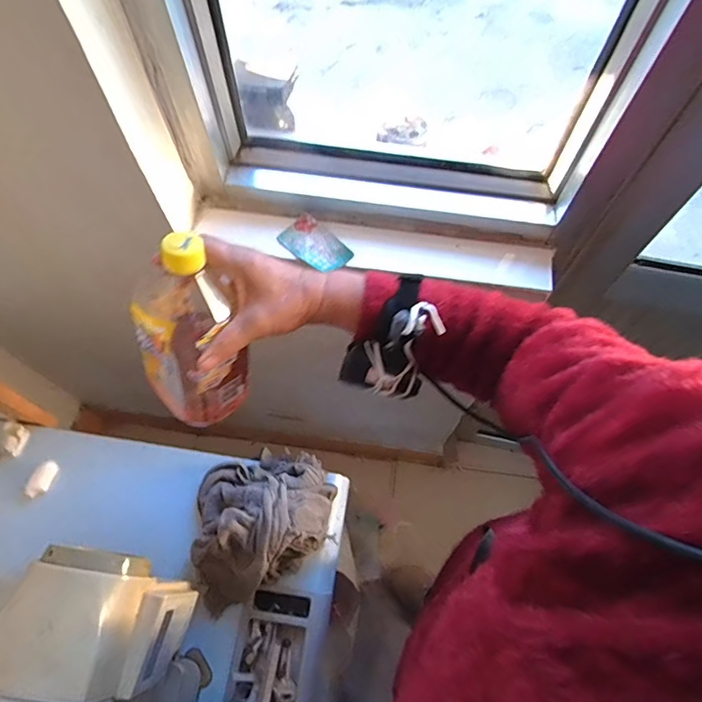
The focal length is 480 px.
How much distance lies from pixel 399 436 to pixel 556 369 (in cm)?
91.6

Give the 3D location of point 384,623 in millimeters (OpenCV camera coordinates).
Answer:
(82, 671, 1184)

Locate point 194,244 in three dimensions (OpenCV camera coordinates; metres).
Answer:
(-0.120, -0.082, 0.367)

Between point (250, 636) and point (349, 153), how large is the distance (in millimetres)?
589

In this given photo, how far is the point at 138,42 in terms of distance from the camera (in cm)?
43.9

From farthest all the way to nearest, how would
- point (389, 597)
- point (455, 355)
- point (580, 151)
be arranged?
point (389, 597)
point (580, 151)
point (455, 355)

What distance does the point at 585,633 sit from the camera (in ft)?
0.689

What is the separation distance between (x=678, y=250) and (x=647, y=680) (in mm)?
2422

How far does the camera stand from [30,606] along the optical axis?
38.0cm

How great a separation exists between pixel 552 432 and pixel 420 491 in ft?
3.425

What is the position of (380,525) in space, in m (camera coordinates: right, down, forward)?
(0.078, 0.464, 1.276)

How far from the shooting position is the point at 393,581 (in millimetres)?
1236

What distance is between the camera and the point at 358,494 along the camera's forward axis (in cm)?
133.2

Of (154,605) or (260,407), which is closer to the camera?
(154,605)

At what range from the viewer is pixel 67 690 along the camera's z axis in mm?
360

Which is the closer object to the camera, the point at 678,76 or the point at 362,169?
the point at 678,76

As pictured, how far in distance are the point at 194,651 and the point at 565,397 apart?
1.654 feet

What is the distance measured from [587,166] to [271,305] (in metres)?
0.383

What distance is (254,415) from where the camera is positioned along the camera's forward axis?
127.9 centimetres

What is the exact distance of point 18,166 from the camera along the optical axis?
531 mm

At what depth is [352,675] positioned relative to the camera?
1.141 m

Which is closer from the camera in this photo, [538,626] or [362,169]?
[538,626]

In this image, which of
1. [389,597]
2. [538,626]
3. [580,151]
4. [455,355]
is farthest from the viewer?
[389,597]
